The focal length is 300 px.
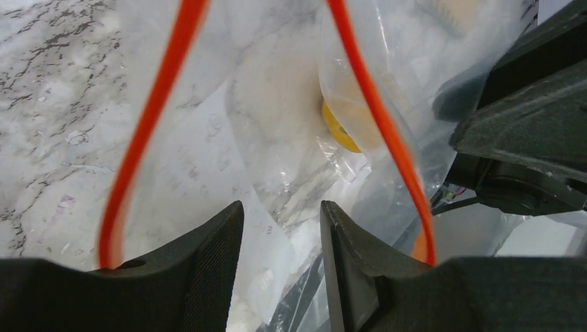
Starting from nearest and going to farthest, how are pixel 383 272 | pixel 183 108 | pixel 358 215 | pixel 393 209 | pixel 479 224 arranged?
pixel 383 272 < pixel 183 108 < pixel 358 215 < pixel 393 209 < pixel 479 224

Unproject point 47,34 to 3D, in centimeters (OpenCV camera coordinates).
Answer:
(-10.9, -5.9, 13.0)

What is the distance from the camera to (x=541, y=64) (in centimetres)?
11.4

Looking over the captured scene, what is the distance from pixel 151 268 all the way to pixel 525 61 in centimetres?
14.4

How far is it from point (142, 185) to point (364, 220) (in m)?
0.233

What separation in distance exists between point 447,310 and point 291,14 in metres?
0.211

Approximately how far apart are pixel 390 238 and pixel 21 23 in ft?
1.205

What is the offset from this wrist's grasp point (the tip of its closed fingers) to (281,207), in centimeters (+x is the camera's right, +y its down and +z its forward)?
(-0.5, 1.3, 9.9)

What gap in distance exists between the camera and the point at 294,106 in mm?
229

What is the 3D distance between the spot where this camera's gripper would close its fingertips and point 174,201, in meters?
0.080

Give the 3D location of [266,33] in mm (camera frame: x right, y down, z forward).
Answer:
(-20, -90, 197)

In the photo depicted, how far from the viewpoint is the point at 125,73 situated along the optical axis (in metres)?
0.152

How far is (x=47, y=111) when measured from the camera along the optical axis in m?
0.137

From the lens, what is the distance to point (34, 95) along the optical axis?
5.22 inches

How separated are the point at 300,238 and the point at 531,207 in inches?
8.84

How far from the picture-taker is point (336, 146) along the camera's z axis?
0.271 meters

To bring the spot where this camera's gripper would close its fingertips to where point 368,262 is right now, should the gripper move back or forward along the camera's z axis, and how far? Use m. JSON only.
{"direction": "back", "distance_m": 0.075}

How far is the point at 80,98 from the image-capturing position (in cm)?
14.3

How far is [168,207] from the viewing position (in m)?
0.187

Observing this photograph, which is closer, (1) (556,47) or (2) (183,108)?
(1) (556,47)

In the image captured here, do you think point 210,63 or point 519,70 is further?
point 210,63

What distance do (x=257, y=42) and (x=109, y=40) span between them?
0.085m

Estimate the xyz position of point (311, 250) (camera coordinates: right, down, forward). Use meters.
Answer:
(0.014, 0.077, 0.289)

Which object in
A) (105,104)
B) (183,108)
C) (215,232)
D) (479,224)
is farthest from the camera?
(479,224)

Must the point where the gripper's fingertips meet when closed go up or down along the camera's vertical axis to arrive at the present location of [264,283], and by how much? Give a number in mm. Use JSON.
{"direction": "down", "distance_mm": 81}

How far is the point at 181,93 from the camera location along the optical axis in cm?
17.3

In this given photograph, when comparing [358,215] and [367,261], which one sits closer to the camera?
[367,261]
